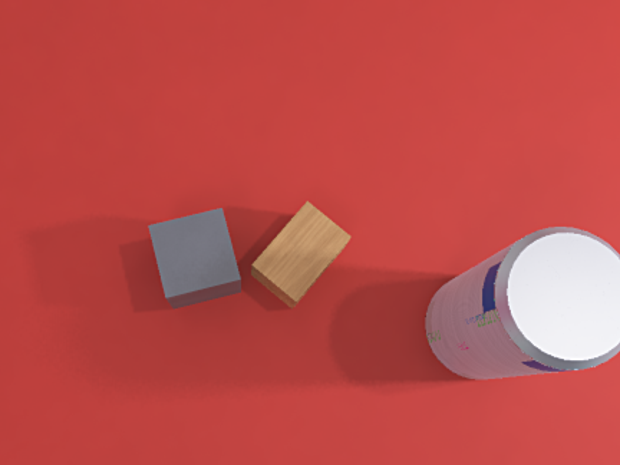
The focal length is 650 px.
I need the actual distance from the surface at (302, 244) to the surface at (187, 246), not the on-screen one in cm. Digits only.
6.8
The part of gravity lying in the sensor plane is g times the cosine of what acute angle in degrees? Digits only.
74
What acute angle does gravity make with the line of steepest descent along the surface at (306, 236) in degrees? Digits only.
90
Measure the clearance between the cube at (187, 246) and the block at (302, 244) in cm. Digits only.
0.9
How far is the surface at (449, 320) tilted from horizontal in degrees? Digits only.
90
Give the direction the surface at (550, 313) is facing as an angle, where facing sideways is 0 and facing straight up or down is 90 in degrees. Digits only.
90
